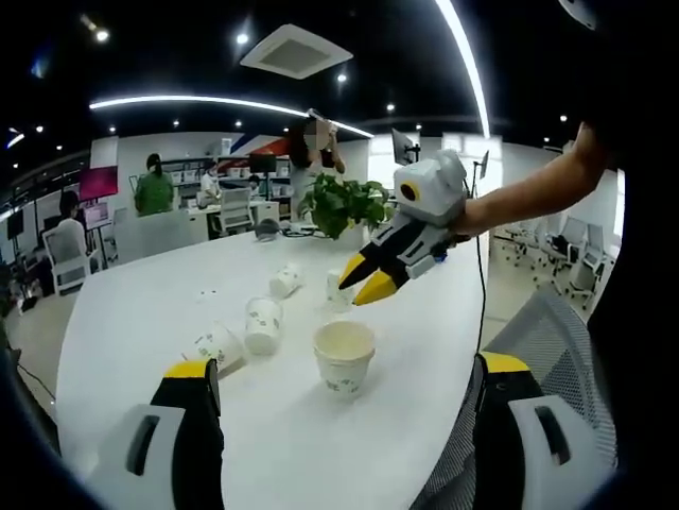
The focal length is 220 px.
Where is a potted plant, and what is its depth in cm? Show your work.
Position in the image: (341, 206)
Opposite edges: (326, 235), (363, 184)
Apparent span = √((363 − 326)² + (235 − 184)²) = 63 px
Physical span ≈ 25.1 cm
Depth = focal length × physical span ÷ apparent span = 220 × 25.1 ÷ 63 = 87.7 cm
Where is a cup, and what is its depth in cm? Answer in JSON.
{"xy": [343, 344], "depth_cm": 25.2}
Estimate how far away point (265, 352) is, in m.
0.331
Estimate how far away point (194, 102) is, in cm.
299.9
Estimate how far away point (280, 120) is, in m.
5.074
